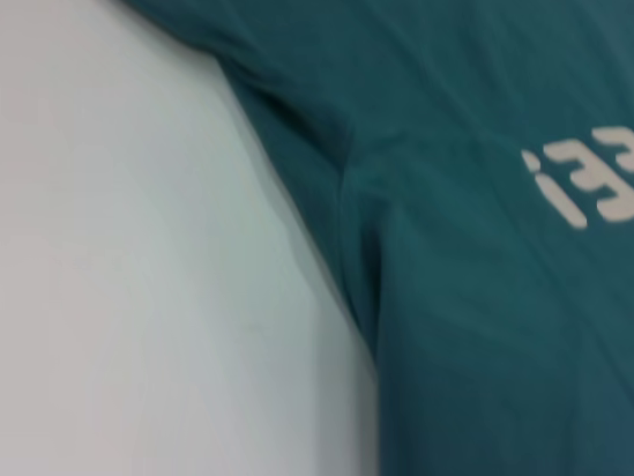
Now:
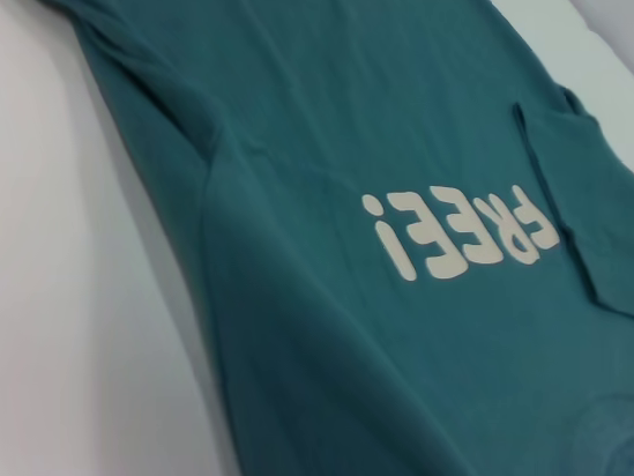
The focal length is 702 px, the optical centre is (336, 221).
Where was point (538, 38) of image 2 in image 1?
out of view
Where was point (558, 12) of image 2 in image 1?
out of view
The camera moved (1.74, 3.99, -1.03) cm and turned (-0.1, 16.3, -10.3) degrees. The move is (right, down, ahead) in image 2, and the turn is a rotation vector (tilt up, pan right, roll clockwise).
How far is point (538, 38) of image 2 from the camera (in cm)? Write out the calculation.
Match in image 1: out of view, so can't triangulate
Depth: about 72.0 cm
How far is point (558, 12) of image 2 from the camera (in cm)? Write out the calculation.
Match in image 1: out of view, so can't triangulate
Depth: about 84.0 cm
